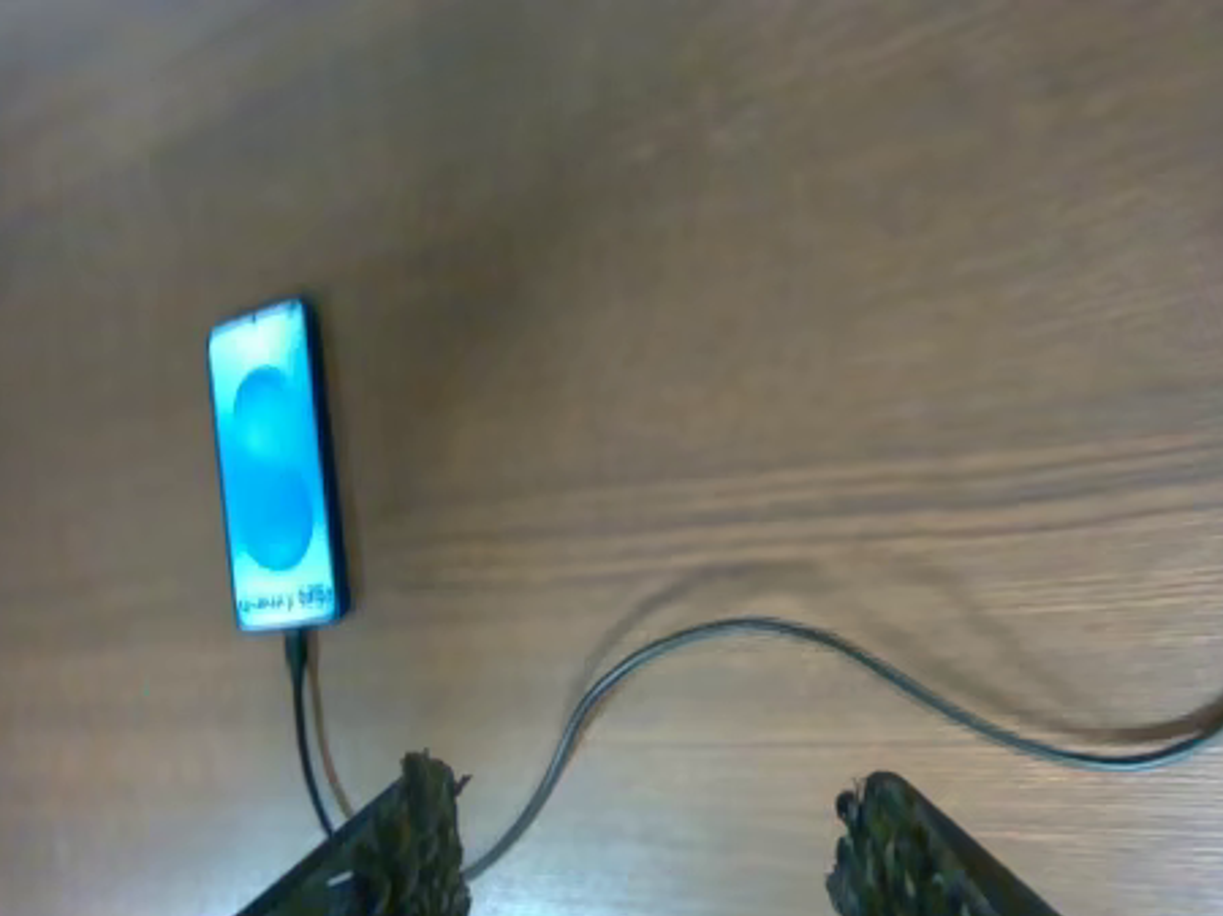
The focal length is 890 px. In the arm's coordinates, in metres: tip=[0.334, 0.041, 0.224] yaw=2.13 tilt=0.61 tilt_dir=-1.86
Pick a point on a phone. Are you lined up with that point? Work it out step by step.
Phone: pixel (264, 349)
Where the gripper would land if it went straight down: (950, 596)
Offset right in the image ≈ -0.327 m
Offset up in the image ≈ 0.108 m
Image right, in the arm's axes = (cos(yaw), sin(yaw)) = (cos(2.13), sin(2.13)) = (-0.531, 0.848)
Image up, in the arm's axes = (-sin(yaw), cos(yaw)) = (-0.848, -0.531)
Move = offset right × image right + offset up × image up = -0.327 × (-0.531, 0.848) + 0.108 × (-0.848, -0.531) = (0.082, -0.335) m
New position = tip + move = (0.334, 0.041) + (0.082, -0.335) = (0.416, -0.294) m
Distance to move = √(0.082² + (-0.335)²) = 0.345 m
Lined up (within 0.02 m)? 0.345 ≥ 0.02, so no
